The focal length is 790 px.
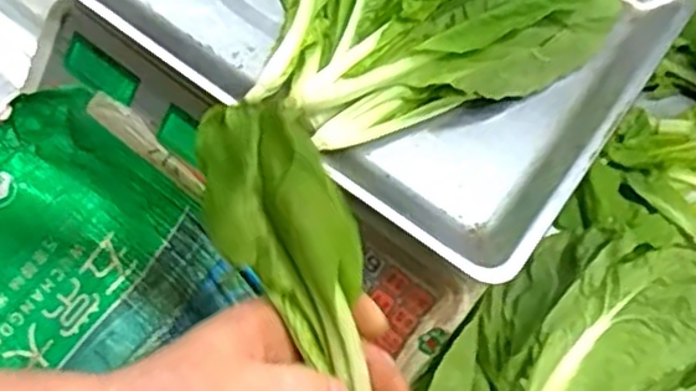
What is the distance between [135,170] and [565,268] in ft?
0.944

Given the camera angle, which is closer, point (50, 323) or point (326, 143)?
point (326, 143)

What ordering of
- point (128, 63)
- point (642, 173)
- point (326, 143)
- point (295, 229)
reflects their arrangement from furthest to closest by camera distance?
1. point (642, 173)
2. point (128, 63)
3. point (326, 143)
4. point (295, 229)

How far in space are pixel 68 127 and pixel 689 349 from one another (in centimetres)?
40.6

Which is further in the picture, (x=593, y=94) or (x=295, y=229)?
(x=593, y=94)

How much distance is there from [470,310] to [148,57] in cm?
24.5

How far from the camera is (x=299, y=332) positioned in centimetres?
36.4

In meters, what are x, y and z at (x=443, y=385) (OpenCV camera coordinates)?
(0.053, 0.107, 0.457)

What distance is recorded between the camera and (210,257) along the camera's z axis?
0.500 m

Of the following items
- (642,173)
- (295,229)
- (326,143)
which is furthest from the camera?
(642,173)

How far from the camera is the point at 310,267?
0.343 meters

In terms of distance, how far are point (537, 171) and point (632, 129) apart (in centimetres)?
13.9

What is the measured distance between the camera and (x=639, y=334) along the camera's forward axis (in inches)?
18.67

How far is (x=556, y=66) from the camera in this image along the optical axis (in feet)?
1.547

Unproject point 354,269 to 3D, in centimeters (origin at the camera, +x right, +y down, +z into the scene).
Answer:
(0.2, 3.3, 35.1)

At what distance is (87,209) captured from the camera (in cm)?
51.4

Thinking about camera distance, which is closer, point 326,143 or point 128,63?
point 326,143

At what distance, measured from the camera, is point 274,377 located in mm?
337

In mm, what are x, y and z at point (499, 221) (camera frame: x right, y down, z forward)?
(82, 14, 443)

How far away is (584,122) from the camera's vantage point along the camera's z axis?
0.467m

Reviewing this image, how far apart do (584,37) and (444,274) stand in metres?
0.163

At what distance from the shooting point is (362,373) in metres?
0.360
